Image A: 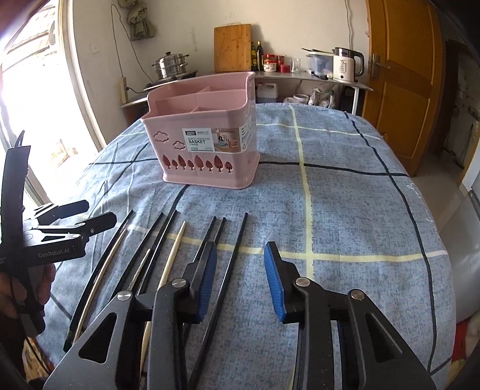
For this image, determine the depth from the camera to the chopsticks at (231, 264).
approximately 17.1 cm
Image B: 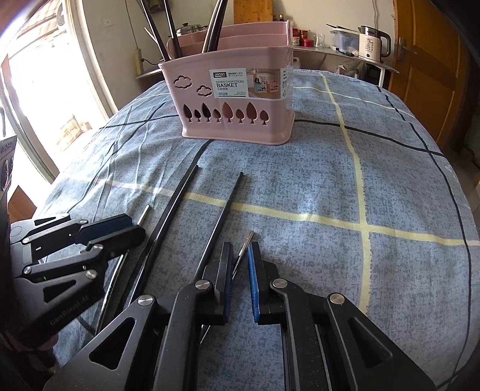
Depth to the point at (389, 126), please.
approximately 20.4 cm
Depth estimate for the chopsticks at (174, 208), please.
approximately 15.8 cm
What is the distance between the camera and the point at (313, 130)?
approximately 20.7 cm
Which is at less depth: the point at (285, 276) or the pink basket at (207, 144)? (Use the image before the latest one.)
the point at (285, 276)
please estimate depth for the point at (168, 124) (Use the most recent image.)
approximately 26.6 cm
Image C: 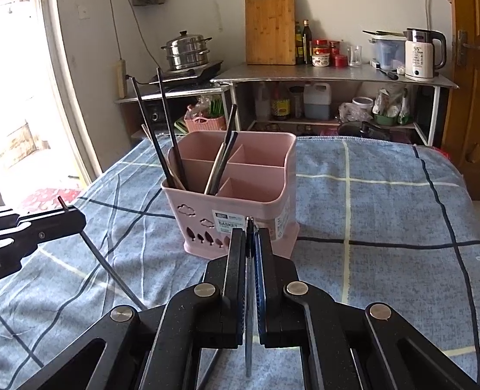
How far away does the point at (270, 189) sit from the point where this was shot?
approximately 29.9 cm
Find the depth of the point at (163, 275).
approximately 33.0 cm
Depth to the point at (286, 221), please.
approximately 30.2 cm
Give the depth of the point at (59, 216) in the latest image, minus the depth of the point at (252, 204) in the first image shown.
-6.4 cm
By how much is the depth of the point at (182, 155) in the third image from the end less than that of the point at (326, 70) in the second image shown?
84.0 cm
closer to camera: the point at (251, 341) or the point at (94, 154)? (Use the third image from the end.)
the point at (251, 341)
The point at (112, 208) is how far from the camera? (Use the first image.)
approximately 24.6 cm
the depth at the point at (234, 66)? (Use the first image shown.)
approximately 119.8 cm
